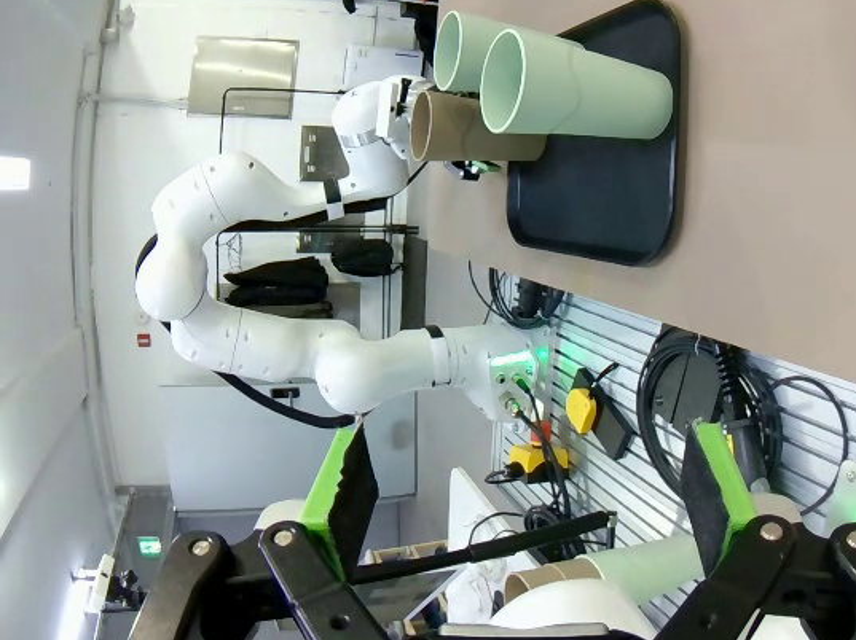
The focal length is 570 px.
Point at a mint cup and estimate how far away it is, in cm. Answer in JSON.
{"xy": [544, 83], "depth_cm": 42.4}
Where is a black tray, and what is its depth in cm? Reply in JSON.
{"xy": [600, 198], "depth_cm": 60.8}
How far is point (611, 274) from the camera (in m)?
0.591
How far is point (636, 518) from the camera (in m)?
0.773
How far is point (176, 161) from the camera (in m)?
3.529
